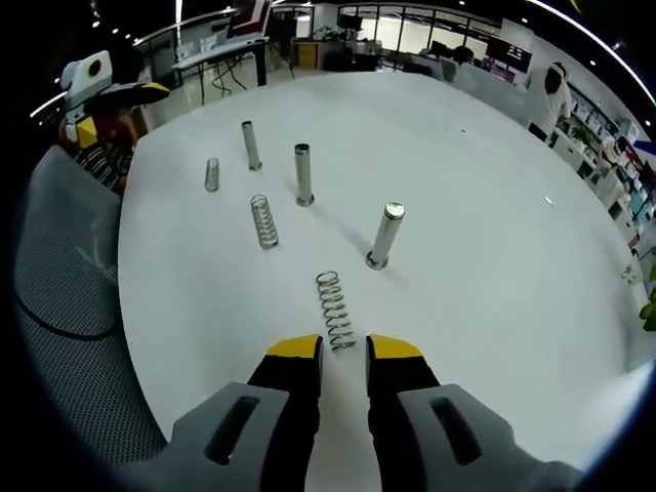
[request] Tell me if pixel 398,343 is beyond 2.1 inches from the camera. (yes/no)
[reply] Yes
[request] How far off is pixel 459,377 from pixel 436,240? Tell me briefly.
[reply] From pixel 436,240 to pixel 459,377 it is 4.7 inches.
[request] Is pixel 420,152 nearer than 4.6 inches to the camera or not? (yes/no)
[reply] No
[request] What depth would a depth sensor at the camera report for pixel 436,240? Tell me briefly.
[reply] The image puts pixel 436,240 at a depth of 7.1 inches.
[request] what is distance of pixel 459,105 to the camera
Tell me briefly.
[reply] Pixel 459,105 appears at a camera distance of 20.1 inches.
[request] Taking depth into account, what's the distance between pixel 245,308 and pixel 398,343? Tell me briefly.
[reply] The distance of pixel 245,308 from pixel 398,343 is about 4.1 inches.
